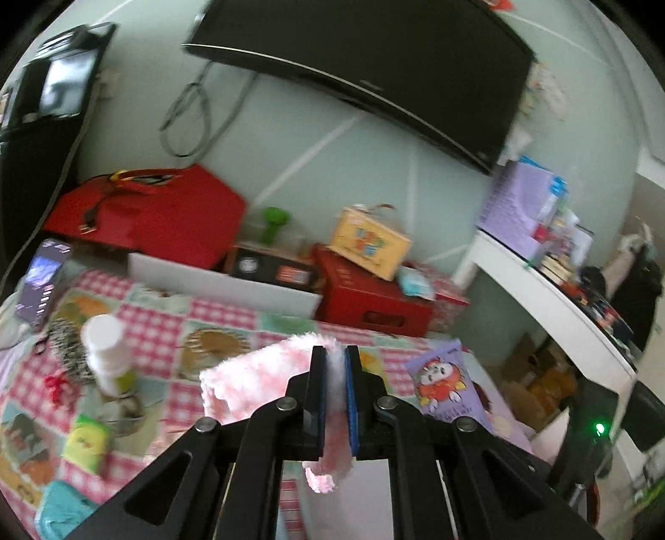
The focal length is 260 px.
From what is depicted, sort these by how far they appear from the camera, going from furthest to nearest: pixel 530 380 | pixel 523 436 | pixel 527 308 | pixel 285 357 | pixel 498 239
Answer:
pixel 530 380 → pixel 498 239 → pixel 527 308 → pixel 523 436 → pixel 285 357

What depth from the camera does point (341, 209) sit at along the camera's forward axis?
77.7cm

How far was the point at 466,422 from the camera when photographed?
6.1cm

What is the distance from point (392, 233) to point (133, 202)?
648mm

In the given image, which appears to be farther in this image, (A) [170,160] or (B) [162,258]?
(A) [170,160]

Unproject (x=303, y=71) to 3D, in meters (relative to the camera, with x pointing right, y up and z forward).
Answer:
(-0.062, 0.432, 0.438)

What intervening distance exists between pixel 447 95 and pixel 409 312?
597 mm

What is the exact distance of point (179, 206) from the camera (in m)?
0.44

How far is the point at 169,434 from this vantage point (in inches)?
8.07

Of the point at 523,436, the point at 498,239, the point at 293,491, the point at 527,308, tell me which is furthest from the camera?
the point at 498,239

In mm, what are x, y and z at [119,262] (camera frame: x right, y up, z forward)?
(-538, 30, 494)

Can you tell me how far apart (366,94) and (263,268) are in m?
0.45

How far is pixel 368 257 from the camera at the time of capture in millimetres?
705

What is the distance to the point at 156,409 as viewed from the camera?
224 millimetres

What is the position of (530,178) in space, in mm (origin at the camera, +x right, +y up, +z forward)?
(657, 318, 639)

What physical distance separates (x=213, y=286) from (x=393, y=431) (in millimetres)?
465

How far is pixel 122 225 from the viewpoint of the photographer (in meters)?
0.41

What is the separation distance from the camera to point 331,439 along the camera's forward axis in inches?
3.62

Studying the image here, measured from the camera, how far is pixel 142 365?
0.854 feet

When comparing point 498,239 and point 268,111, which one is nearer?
point 268,111

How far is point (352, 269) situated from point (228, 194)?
1.272 feet

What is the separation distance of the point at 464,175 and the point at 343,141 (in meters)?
0.45

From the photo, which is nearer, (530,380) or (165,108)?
(165,108)
